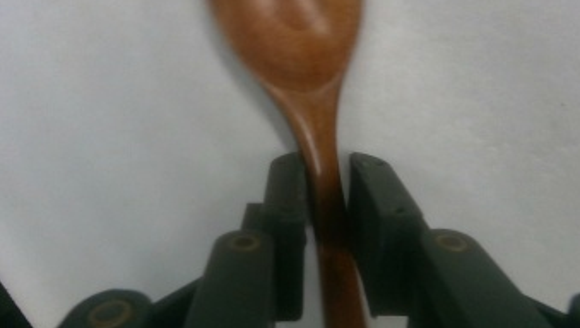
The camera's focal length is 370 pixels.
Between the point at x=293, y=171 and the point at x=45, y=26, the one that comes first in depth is the point at x=293, y=171.
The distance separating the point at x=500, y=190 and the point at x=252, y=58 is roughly 8.3 centimetres.
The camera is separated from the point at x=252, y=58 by 8.5 centimetres.
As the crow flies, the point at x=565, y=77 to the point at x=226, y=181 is 10.4 centimetres.
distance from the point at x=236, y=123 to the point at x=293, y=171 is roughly 3.3 centimetres
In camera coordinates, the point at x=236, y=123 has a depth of 11.0 centimetres.
